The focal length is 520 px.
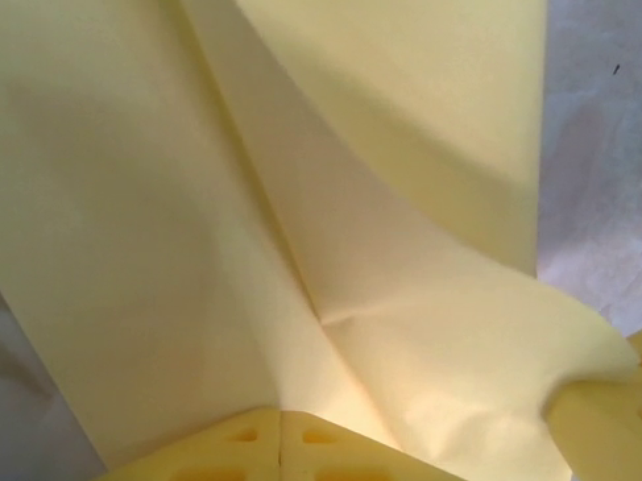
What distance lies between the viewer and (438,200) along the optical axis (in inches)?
3.89

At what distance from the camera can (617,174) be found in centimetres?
14.6

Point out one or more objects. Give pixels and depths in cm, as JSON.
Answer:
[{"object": "sheet", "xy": [115, 218], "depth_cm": 6.2}]

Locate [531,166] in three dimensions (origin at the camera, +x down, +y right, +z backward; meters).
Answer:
(-0.016, 0.045, -0.114)

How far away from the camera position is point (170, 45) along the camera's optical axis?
59 mm

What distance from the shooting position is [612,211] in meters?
0.152

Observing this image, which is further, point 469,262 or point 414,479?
point 469,262

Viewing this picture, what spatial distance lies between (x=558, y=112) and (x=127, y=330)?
10.1 cm

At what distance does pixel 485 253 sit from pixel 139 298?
0.246 feet

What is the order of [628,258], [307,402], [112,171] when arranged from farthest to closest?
[628,258] > [307,402] > [112,171]

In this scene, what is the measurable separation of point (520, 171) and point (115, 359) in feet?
0.287

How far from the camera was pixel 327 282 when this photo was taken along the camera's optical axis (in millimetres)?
87

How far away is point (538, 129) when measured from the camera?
11.3cm

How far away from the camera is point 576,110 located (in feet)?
0.401

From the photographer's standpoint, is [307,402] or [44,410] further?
[307,402]

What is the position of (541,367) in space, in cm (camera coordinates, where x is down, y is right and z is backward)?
(2.1, 3.7, -8.9)

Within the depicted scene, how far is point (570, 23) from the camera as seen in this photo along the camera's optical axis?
0.359 ft

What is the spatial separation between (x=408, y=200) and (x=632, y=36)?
0.257ft
